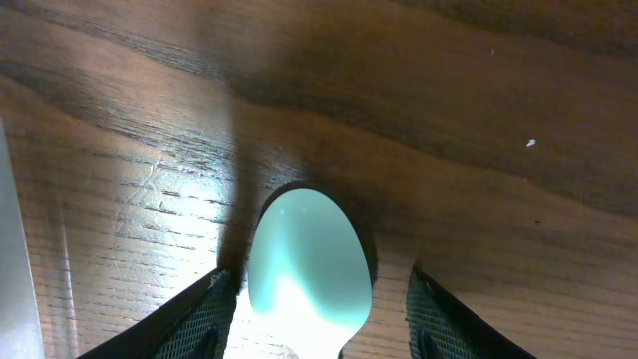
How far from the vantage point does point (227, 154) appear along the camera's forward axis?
0.266ft

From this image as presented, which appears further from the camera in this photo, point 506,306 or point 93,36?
point 506,306

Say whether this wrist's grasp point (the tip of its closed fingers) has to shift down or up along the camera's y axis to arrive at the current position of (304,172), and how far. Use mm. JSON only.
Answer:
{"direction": "up", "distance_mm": 36}

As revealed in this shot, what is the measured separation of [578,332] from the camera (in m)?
0.10

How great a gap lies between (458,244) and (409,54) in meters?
0.05

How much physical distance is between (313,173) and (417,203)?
0.03 meters

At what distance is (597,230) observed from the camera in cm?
8.9

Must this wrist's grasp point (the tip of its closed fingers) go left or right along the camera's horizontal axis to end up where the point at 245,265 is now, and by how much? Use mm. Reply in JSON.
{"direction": "left", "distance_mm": 20}

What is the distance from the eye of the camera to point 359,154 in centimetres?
8.1

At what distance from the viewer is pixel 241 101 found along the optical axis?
0.08 metres

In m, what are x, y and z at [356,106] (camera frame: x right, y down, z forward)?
(0.009, -0.017, 0.076)

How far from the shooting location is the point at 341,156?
0.265 feet

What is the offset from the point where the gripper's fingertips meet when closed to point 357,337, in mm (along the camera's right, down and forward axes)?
(14, 17, 10)

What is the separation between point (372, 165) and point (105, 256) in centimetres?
8.1

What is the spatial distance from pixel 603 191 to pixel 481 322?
0.174 ft

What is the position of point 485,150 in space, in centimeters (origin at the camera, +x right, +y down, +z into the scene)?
(4.2, -0.7, 8.0)

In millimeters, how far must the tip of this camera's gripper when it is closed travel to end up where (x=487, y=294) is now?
53

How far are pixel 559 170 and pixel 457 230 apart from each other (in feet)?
0.10

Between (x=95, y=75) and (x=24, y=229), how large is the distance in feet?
0.17

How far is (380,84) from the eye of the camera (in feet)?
0.24

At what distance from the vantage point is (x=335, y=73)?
73 millimetres

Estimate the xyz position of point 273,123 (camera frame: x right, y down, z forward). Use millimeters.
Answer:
(-10, -13, 78)

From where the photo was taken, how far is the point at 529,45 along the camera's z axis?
70 millimetres
